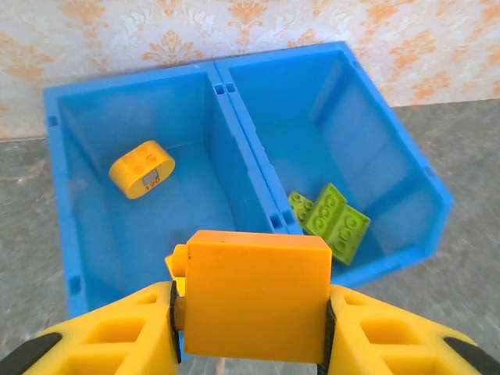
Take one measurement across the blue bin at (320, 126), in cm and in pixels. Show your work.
Actual span ≈ 24.3 cm
Edges: (292, 49), (396, 270)
Span in pixels = √((396 − 292)² + (270 − 49)²) = 244 px
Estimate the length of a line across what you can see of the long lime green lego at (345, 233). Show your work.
Actual span ≈ 3.3 cm
Edges: (333, 226), (359, 242)
Span in pixels = √((359 − 333)² + (242 − 226)²) = 31 px
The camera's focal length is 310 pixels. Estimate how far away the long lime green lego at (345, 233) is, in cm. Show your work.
Depth = focal length × actual span ÷ span in pixels = 310 × 3.3 ÷ 31 = 33.0 cm
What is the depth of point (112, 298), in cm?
25.1
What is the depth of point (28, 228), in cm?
31.4
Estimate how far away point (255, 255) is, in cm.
7.8
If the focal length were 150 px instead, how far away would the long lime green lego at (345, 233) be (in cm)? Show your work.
Depth = focal length × actual span ÷ span in pixels = 150 × 3.3 ÷ 31 = 16.0 cm
